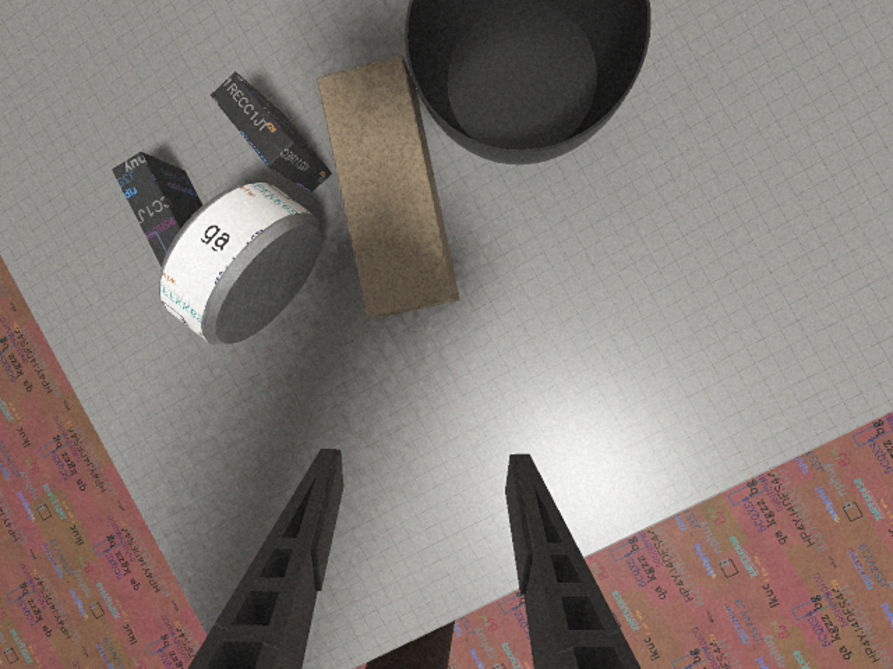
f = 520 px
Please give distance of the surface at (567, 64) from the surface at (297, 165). 0.16 m.
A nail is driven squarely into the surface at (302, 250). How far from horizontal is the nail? 0 deg.
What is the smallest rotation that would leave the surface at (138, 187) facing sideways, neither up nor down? 90 deg.
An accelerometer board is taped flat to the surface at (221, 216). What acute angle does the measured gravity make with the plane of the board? 63 deg.
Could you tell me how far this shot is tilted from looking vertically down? 7 deg.
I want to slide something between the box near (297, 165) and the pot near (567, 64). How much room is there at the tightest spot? 0.06 m.
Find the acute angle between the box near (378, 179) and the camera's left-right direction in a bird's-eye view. 78 deg.
